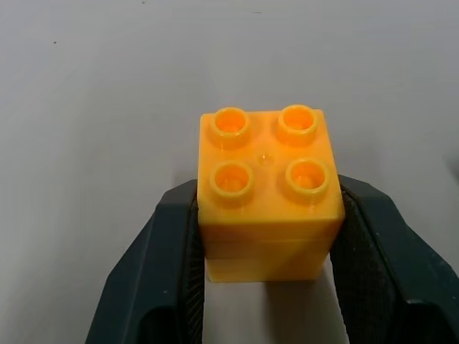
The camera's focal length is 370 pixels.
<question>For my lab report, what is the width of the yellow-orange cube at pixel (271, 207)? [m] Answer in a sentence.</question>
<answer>The width of the yellow-orange cube at pixel (271, 207) is 0.031 meters.</answer>
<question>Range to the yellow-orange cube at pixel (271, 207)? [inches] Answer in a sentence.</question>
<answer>Along the camera's viewing axis, the yellow-orange cube at pixel (271, 207) is 3.1 inches out.</answer>
